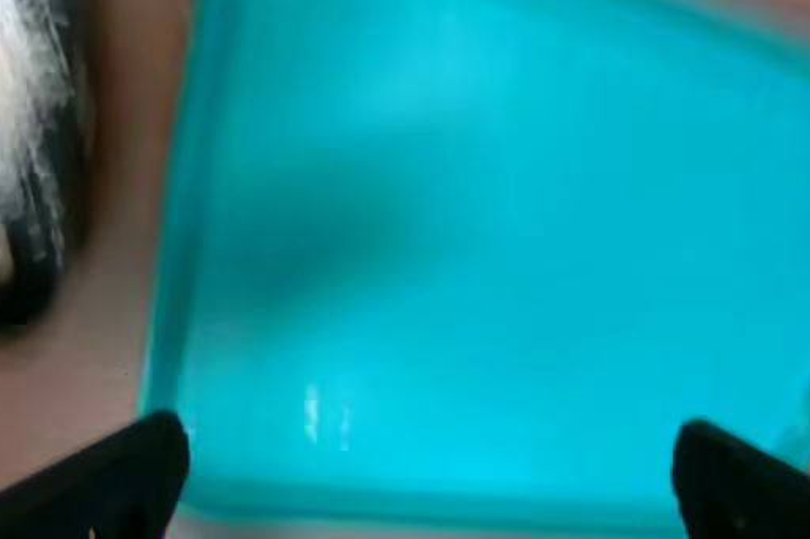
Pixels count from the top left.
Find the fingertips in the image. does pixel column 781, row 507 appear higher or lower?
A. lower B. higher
A
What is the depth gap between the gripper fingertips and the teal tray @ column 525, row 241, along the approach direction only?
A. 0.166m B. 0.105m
A
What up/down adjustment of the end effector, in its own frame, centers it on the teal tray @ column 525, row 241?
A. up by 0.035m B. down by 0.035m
B
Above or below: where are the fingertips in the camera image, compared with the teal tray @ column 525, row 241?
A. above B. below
B
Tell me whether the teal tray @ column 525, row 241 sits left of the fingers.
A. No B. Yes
A
